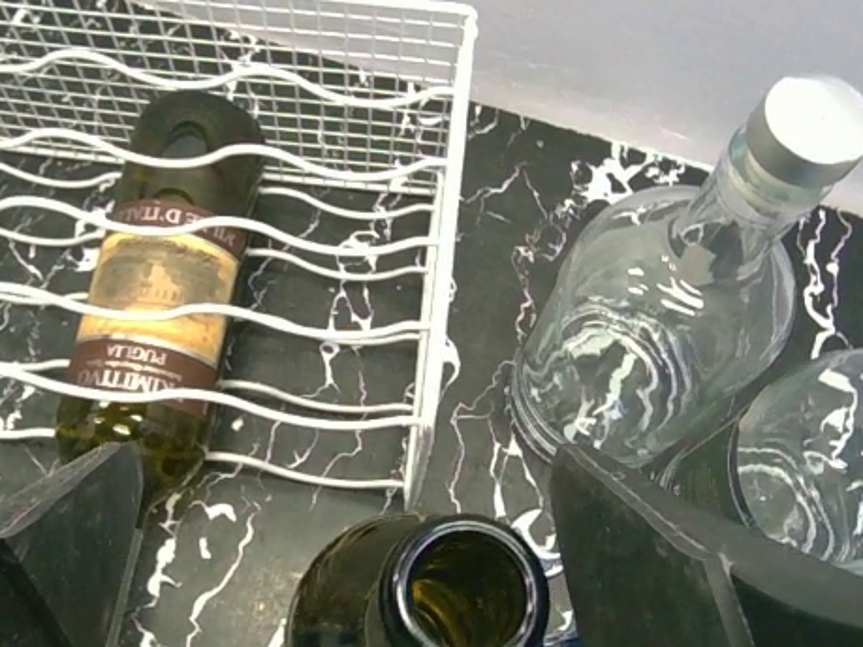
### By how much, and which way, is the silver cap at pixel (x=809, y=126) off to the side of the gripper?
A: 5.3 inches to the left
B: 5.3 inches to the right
B: 5.3 inches to the right

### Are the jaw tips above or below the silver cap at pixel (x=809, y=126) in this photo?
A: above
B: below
B: below

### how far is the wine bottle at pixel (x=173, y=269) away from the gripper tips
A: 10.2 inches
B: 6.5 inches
A: 10.2 inches

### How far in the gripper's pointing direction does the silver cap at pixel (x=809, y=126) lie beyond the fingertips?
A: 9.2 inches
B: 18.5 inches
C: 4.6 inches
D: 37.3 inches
C: 4.6 inches

